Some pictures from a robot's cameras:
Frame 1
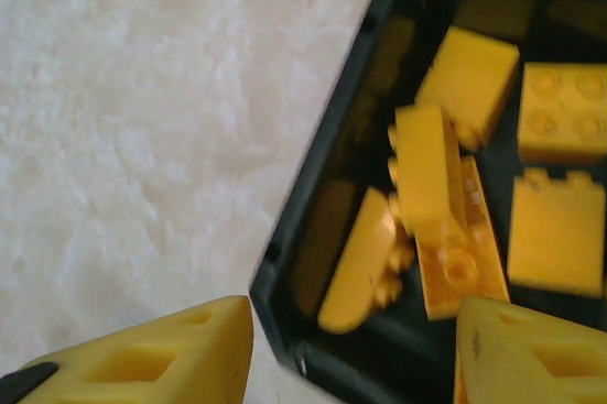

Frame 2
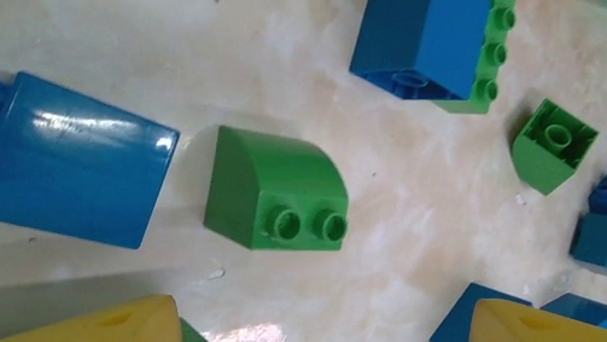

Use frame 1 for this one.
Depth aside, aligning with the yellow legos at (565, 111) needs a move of 8 cm right and 2 cm up.
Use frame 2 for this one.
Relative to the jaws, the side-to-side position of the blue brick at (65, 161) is 6 cm left.
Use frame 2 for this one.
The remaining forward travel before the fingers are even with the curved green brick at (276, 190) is 4 cm.
